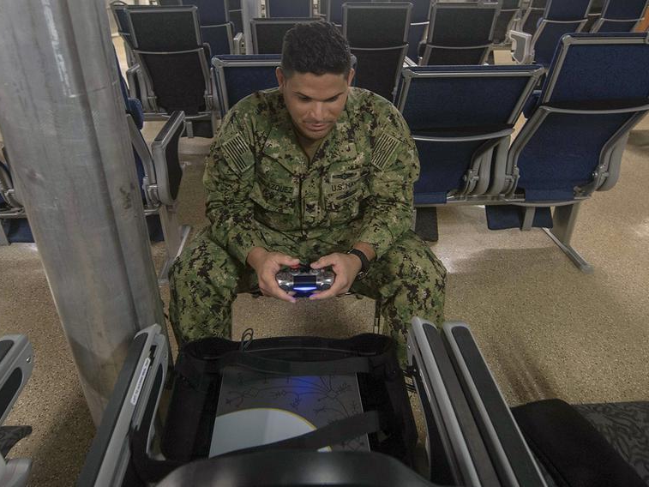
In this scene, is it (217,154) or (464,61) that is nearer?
(217,154)

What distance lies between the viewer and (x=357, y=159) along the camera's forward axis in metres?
1.43

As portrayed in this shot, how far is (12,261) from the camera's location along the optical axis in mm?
2210

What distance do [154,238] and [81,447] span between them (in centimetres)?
106

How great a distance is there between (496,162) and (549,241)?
770mm

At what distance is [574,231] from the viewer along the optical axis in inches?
101

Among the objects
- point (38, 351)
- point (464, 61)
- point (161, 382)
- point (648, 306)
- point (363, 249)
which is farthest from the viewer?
point (464, 61)

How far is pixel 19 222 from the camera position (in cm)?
198

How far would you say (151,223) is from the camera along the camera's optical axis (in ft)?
7.08

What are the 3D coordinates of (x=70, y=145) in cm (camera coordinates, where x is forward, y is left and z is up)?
(80, 45, 17)

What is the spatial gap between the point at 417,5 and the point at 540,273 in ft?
12.7

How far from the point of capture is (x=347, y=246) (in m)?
1.52

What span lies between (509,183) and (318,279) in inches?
47.0

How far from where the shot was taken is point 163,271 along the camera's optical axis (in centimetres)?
218

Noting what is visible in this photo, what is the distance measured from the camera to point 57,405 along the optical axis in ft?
4.78

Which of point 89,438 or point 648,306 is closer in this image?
point 89,438

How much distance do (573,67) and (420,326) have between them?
1381 millimetres

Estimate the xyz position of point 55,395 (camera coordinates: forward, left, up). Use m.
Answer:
(1.49, 0.88, -0.50)

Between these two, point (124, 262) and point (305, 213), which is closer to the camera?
point (124, 262)

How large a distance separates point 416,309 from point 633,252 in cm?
168

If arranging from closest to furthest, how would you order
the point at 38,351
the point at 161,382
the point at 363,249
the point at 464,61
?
the point at 161,382 → the point at 363,249 → the point at 38,351 → the point at 464,61

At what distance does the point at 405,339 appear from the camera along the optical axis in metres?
1.32

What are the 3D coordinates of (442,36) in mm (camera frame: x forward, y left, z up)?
(3703, -940, 1647)
